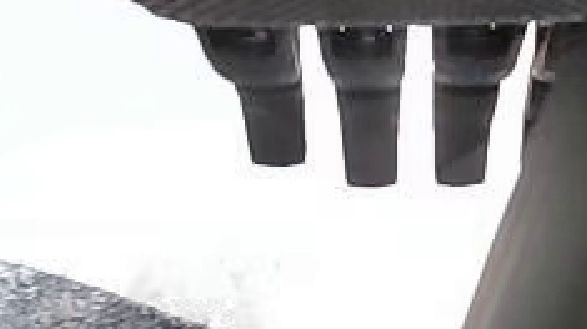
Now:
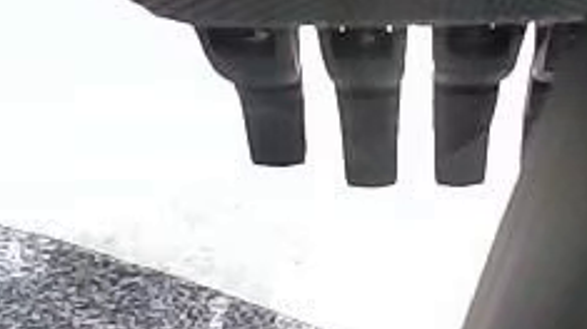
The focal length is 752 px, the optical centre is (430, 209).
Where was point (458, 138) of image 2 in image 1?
on the gripper
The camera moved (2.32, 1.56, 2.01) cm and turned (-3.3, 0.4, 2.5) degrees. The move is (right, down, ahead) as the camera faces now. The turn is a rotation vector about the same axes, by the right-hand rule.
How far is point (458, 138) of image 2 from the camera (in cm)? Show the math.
In image 1: it moves with the camera, so can't triangulate
Estimated depth: about 18.3 cm
